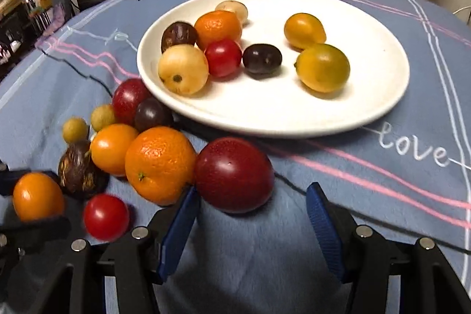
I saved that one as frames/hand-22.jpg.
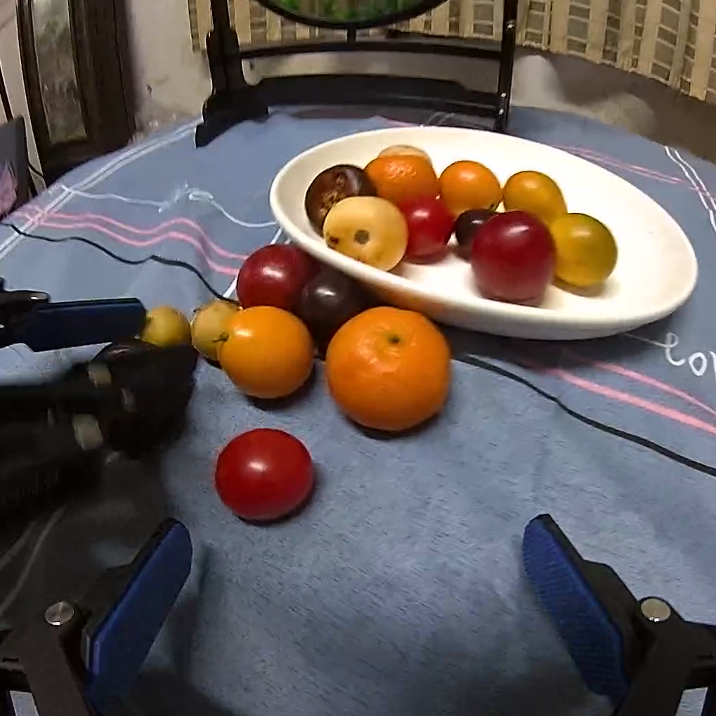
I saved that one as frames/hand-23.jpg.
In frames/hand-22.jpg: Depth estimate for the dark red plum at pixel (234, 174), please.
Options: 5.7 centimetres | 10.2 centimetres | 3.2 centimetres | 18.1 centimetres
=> 10.2 centimetres
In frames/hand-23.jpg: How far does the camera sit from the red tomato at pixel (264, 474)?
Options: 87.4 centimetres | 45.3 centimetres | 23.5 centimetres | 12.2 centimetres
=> 12.2 centimetres
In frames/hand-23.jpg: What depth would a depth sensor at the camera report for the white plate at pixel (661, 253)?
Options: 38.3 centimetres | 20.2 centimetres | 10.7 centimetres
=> 20.2 centimetres
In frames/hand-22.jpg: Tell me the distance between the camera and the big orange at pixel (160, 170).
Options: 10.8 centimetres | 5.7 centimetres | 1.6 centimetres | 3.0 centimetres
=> 10.8 centimetres
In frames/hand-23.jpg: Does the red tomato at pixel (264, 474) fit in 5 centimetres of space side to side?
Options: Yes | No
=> Yes
